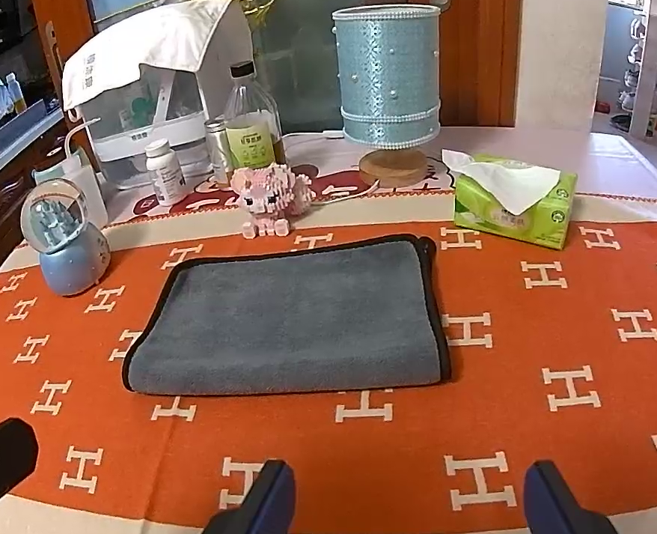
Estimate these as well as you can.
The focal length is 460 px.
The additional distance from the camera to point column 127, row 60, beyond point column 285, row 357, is 23 cm.
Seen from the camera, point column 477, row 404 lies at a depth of 34 cm.
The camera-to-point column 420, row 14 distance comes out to 48 cm.
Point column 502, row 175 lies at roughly 48 cm from the camera.
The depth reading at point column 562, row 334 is 38 cm.
